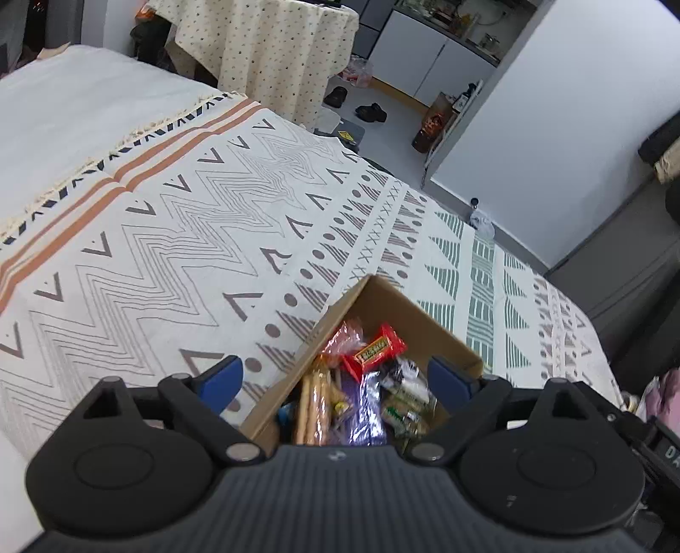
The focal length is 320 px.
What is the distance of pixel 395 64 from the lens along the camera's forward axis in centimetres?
211.2

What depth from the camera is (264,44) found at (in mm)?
586

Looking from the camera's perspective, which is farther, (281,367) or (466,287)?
(466,287)

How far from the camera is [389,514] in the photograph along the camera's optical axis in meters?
0.043

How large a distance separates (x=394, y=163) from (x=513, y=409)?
1.715 metres

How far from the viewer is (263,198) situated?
46.0 cm

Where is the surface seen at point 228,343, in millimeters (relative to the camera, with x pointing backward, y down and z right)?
(-309, 62, -110)

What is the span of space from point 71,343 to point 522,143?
1665 millimetres

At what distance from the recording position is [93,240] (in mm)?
305

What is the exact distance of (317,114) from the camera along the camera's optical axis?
84.8 centimetres

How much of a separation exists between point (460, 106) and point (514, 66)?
0.502m

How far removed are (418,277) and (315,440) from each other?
1.098ft

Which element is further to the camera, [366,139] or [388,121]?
[388,121]

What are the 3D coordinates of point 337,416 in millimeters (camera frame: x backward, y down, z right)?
(-270, 121, 2)

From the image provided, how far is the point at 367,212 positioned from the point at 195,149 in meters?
0.322

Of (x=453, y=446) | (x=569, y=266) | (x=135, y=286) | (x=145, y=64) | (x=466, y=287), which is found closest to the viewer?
(x=453, y=446)

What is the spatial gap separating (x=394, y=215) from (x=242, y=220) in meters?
0.280

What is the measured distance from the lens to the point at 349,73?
6.822 feet

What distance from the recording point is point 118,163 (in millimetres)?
384

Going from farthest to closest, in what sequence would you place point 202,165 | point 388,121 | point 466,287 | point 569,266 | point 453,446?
point 388,121, point 569,266, point 466,287, point 202,165, point 453,446

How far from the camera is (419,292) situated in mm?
467

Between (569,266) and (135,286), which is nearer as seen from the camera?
(135,286)

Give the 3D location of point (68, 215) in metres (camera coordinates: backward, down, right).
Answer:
(-0.303, -0.091, -0.358)
